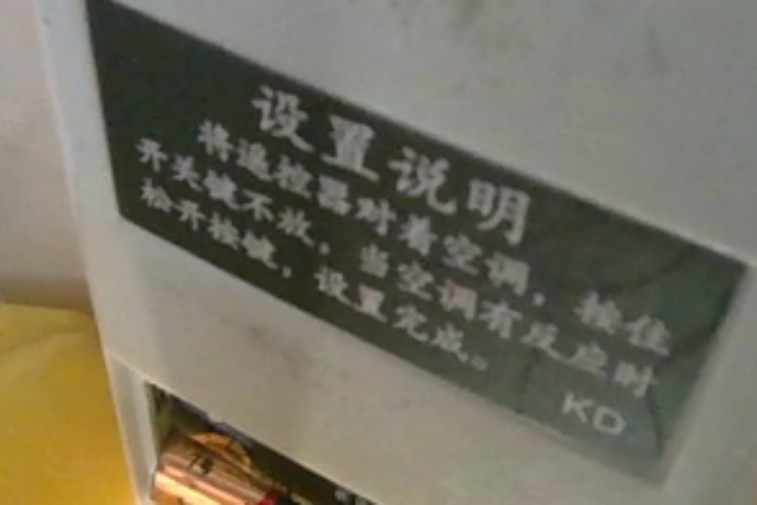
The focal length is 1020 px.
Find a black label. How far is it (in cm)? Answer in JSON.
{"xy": [534, 297], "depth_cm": 5.0}
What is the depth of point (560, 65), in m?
0.04
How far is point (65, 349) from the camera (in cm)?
10.0
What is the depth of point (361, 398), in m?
0.06
